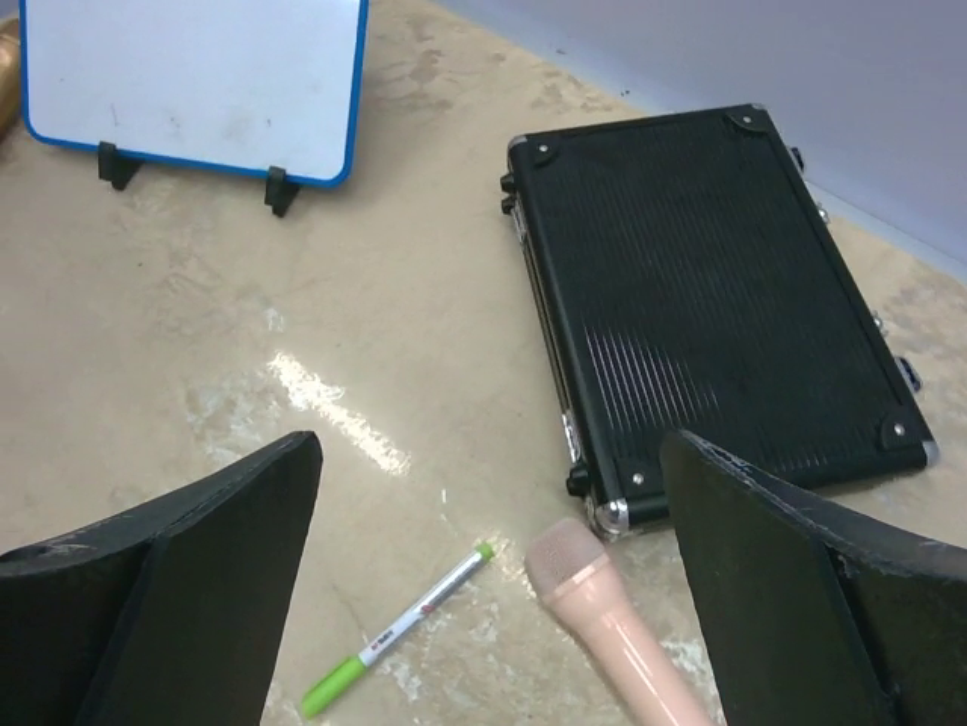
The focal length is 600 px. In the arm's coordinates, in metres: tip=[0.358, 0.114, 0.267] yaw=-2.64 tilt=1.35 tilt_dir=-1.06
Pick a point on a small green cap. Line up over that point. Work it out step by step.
Small green cap: at (351, 669)
Spot straight below the gripper: (500, 585)
Error right in the image ≈ -0.088 m
Error up in the image ≈ -0.048 m
Image right, in the arm's axes = (cos(yaw), sin(yaw)) = (cos(-2.64), sin(-2.64)) = (-0.877, -0.481)
Image up, in the arm's axes = (-sin(yaw), cos(yaw)) = (0.481, -0.877)
Move = error right · image right + error up · image up = -0.088 · (-0.877, -0.481) + (-0.048) · (0.481, -0.877) = (0.054, 0.084) m
Target = tip + move = (0.358, 0.114) + (0.054, 0.084) = (0.412, 0.198) m
Length of the move = √(0.054² + 0.084²) = 0.100 m
Lined up before the move (within 0.02 m)? 0.100 ≥ 0.02, so no
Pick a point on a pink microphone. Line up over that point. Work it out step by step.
Pink microphone: at (571, 573)
Spot straight below the gripper: (500, 585)
Error right in the image ≈ 0.040 m
Error up in the image ≈ 0.000 m
Image right, in the arm's axes = (cos(yaw), sin(yaw)) = (cos(-2.64), sin(-2.64)) = (-0.877, -0.481)
Image up, in the arm's axes = (-sin(yaw), cos(yaw)) = (0.481, -0.877)
Move = error right · image right + error up · image up = 0.040 · (-0.877, -0.481) + 0.000 · (0.481, -0.877) = (-0.035, -0.019) m
Target = tip + move = (0.358, 0.114) + (-0.035, -0.019) = (0.323, 0.095) m
Length of the move = √((-0.035)² + (-0.019)²) = 0.040 m
Lined up before the move (within 0.02 m)? 0.040 ≥ 0.02, so no
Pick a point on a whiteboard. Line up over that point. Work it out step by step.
Whiteboard: at (244, 86)
Spot straight below the gripper: (500, 585)
Error right in the image ≈ -0.202 m
Error up in the image ≈ 0.363 m
Image right, in the arm's axes = (cos(yaw), sin(yaw)) = (cos(-2.64), sin(-2.64)) = (-0.877, -0.481)
Image up, in the arm's axes = (-sin(yaw), cos(yaw)) = (0.481, -0.877)
Move = error right · image right + error up · image up = -0.202 · (-0.877, -0.481) + 0.363 · (0.481, -0.877) = (0.352, -0.221) m
Target = tip + move = (0.358, 0.114) + (0.352, -0.221) = (0.710, -0.107) m
Length of the move = √(0.352² + (-0.221)²) = 0.416 m
Lined up before the move (within 0.02 m)? 0.416 ≥ 0.02, so no
